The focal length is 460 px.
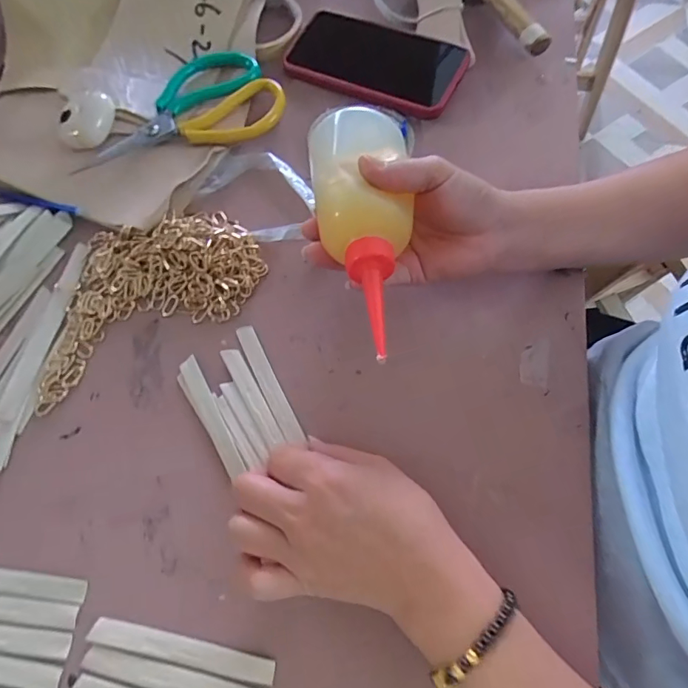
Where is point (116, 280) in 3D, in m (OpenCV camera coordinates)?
(-0.180, -0.050, 0.364)

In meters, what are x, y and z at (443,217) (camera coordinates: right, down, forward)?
(0.067, -0.086, 0.311)

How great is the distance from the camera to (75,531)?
30.2 centimetres

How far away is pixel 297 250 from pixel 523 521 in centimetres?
25.9

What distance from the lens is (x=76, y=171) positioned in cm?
38.6

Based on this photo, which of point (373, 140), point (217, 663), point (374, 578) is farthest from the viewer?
point (373, 140)

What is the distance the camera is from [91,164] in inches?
15.31

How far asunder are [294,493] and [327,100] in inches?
14.34

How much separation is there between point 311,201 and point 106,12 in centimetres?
29.9

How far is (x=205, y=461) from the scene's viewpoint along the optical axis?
12.41 inches

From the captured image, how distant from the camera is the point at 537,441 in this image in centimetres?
32.2

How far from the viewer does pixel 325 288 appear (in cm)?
36.3

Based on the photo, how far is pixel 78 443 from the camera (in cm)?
32.5

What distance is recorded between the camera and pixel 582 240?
0.325 m

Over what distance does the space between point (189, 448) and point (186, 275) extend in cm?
13.5

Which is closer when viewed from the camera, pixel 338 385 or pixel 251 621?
pixel 251 621

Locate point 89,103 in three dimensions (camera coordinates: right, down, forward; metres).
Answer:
(-0.222, -0.210, 0.402)

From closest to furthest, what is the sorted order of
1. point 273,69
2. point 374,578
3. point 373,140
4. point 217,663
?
point 374,578, point 217,663, point 373,140, point 273,69

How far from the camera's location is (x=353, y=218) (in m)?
0.280

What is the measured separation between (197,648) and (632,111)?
1524 millimetres

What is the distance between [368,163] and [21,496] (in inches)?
12.39

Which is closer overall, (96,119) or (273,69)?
(96,119)

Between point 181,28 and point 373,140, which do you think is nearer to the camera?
point 373,140
